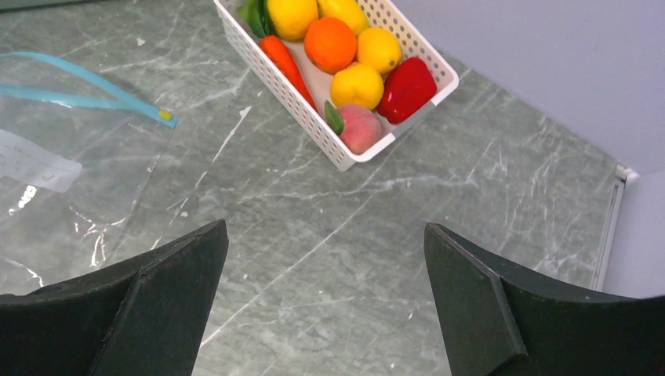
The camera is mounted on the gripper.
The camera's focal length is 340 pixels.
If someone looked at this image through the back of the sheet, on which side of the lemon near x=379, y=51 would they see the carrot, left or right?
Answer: right
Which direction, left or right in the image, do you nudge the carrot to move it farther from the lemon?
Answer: left
